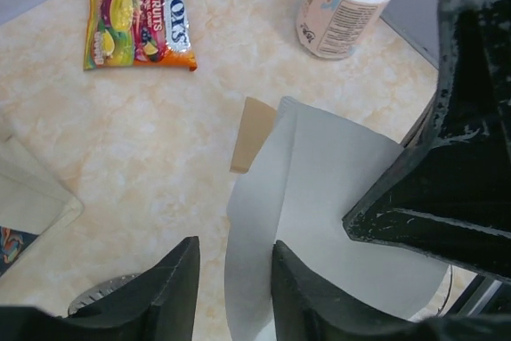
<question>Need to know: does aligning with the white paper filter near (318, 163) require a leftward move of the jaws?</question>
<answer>Nope.</answer>
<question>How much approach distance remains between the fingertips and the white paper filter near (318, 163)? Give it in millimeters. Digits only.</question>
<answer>25</answer>
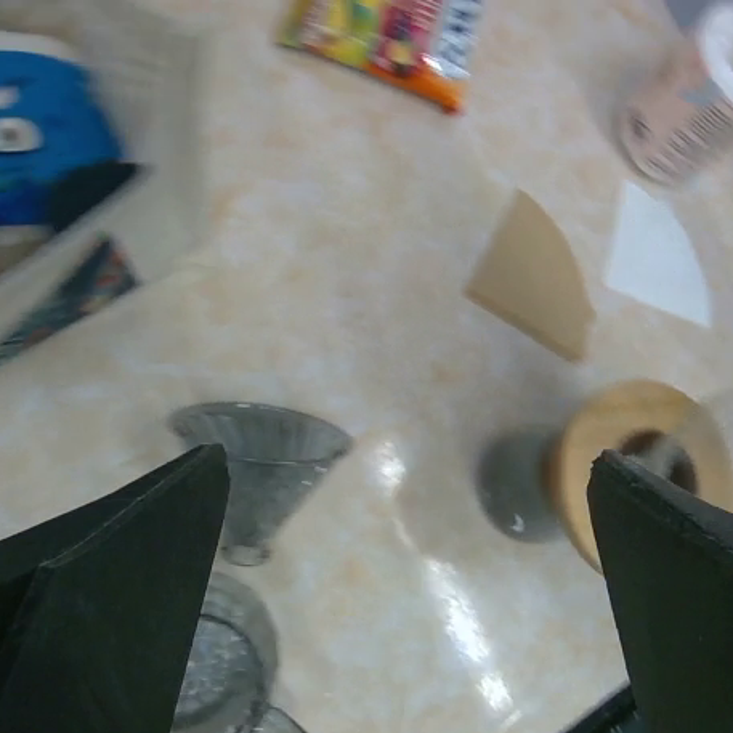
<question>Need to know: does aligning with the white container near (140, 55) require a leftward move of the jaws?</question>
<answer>Yep.</answer>
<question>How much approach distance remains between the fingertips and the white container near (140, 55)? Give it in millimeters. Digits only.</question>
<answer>152</answer>
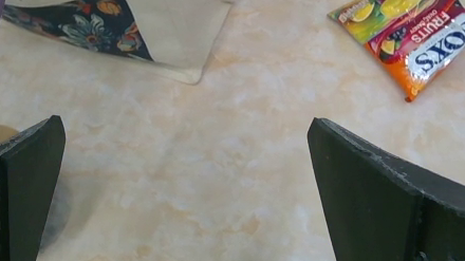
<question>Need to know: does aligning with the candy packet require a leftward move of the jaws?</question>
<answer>Nope.</answer>
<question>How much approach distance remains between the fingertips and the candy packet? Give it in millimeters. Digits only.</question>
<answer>267</answer>
